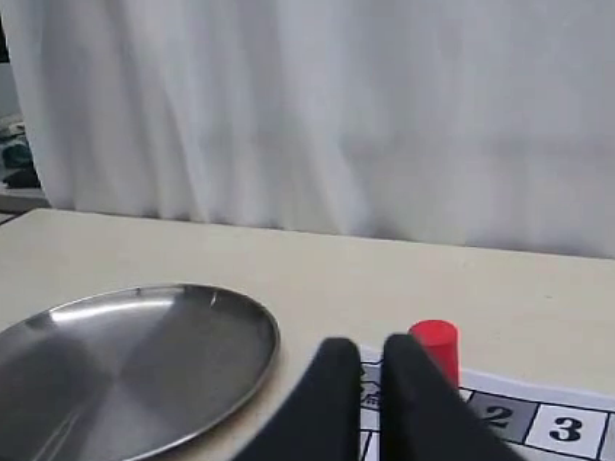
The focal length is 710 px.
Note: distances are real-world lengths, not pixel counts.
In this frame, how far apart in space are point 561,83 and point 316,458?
643 mm

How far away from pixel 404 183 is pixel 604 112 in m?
0.217

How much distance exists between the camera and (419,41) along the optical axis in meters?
0.699

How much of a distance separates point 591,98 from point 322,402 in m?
0.630

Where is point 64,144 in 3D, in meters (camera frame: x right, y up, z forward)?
(-0.323, 0.115, 0.981)

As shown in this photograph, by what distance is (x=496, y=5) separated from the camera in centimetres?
65.2

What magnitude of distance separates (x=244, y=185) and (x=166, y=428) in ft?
1.336

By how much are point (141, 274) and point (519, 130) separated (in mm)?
423

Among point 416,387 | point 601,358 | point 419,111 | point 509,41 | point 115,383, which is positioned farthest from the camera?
point 419,111

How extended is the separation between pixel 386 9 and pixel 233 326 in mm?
340

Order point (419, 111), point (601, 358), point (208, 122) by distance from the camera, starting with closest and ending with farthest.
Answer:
1. point (601, 358)
2. point (419, 111)
3. point (208, 122)

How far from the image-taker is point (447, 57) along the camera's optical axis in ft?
2.274

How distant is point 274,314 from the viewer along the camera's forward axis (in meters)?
0.662

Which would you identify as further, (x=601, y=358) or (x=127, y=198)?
(x=127, y=198)

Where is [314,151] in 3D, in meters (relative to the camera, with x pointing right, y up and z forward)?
(0.008, 0.089, 0.809)

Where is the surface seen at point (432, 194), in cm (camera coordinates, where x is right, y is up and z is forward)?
(13.4, 3.9, 76.2)

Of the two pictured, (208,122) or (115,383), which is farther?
(208,122)

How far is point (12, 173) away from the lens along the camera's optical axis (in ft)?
4.417

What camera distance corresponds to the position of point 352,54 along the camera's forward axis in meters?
0.738

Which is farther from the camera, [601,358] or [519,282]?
[519,282]

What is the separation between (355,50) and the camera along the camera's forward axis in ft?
2.411

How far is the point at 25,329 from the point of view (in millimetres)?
654

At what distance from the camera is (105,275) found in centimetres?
79.3
